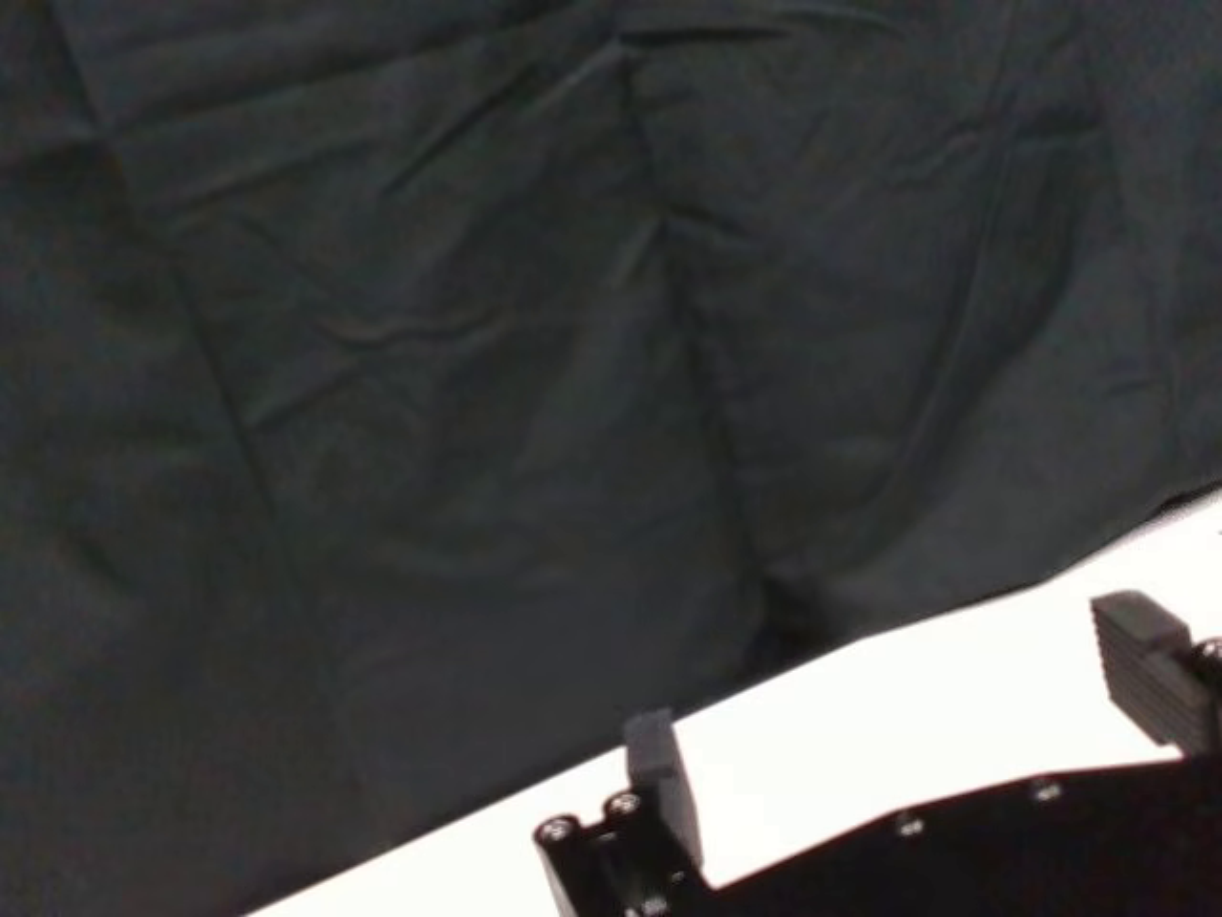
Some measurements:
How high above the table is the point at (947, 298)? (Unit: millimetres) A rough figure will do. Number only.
126
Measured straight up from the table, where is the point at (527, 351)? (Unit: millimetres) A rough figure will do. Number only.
160
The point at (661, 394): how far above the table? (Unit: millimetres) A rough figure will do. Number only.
127
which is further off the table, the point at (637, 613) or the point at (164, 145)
point at (164, 145)
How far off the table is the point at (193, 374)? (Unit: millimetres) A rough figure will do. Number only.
189
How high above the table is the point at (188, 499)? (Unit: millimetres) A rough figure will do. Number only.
152
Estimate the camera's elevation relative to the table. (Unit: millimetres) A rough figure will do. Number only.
206
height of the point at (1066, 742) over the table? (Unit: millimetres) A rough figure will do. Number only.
0
